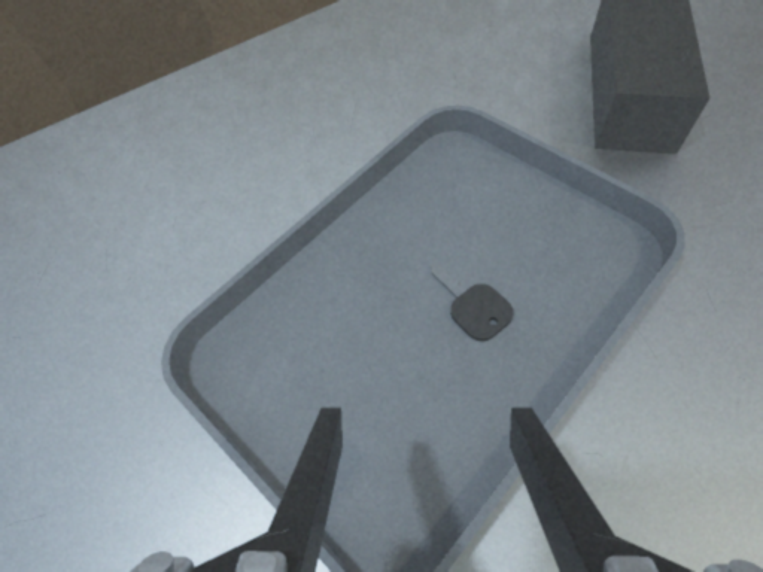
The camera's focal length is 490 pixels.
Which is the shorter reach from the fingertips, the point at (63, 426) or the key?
the key

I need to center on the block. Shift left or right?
right

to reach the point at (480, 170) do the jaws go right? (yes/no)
yes

